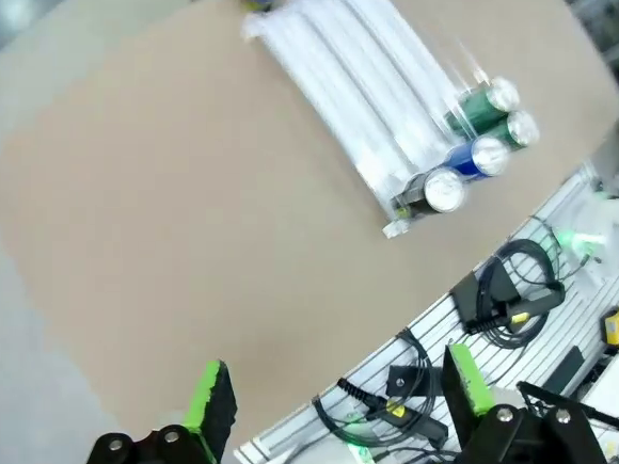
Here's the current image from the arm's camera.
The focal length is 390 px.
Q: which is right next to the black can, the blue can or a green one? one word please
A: blue
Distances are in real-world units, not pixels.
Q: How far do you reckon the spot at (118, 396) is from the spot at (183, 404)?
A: around 9.8 cm
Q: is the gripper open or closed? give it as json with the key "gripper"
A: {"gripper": "open"}
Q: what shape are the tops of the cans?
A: round, like circles
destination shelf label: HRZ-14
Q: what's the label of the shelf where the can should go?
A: the can should go to the shelf labelled HRZ-14.
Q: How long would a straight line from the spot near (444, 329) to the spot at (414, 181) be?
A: around 37.3 cm
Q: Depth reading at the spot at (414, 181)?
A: around 47.2 cm
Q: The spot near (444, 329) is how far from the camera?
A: around 71.2 cm
